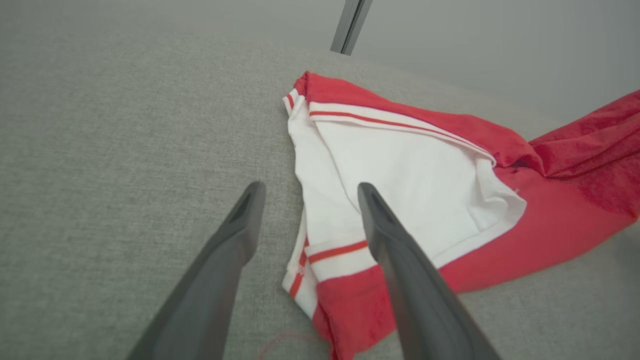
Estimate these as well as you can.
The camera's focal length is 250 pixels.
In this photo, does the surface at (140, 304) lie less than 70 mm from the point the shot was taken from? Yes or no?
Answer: no
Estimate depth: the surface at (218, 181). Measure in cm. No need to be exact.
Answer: 14 cm
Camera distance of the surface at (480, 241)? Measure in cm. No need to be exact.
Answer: 16 cm
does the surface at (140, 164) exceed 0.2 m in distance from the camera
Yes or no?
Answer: no
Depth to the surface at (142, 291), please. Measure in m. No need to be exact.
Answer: 0.10 m
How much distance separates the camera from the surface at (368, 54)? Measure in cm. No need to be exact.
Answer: 68 cm
